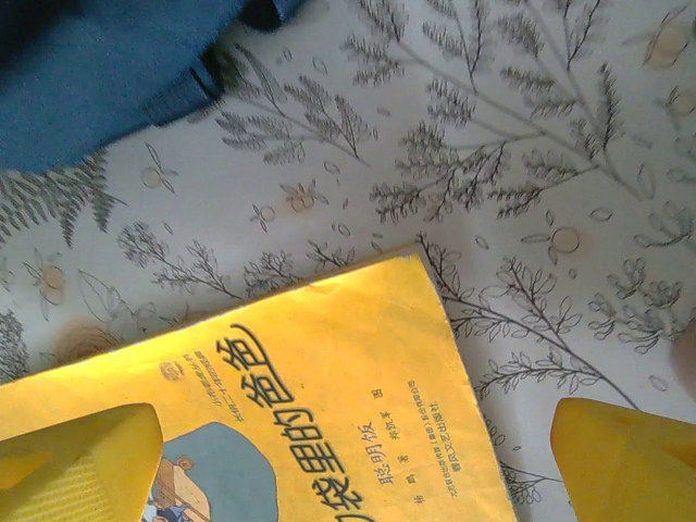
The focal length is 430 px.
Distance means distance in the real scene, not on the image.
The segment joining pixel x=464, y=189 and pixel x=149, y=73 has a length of 11cm.
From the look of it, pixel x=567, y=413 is 9cm from the camera.
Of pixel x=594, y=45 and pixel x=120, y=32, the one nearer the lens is pixel x=120, y=32.
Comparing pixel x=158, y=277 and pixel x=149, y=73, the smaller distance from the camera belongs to pixel x=149, y=73.
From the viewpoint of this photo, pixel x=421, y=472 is 15cm away.
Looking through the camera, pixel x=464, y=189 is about 15cm away.
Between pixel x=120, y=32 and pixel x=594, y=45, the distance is 14cm.
